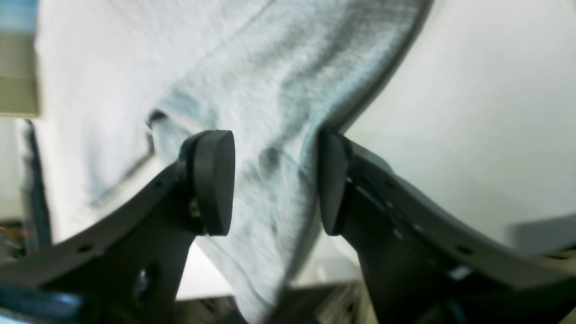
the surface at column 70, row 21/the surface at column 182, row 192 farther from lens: The surface at column 70, row 21.
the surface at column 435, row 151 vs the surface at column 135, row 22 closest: The surface at column 435, row 151.
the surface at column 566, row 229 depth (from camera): 0.070 m.
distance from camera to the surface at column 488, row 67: 0.078 m.
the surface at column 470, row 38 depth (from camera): 0.080 m.
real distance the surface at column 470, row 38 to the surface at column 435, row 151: 0.038 m.
